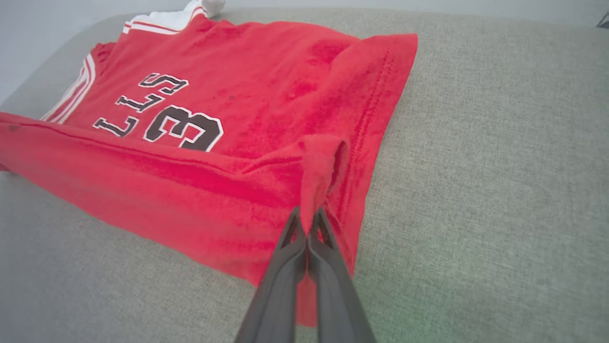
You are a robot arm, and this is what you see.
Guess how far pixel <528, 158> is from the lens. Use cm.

Approx. 14.8 cm.

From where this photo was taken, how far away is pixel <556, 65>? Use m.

Approx. 0.182 m.

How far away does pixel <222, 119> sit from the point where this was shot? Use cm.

Approx. 20.4 cm.

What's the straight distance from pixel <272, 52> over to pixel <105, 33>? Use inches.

Approx. 15.7 in.

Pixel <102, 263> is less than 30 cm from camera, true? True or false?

True.

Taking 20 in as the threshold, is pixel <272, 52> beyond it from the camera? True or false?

False.

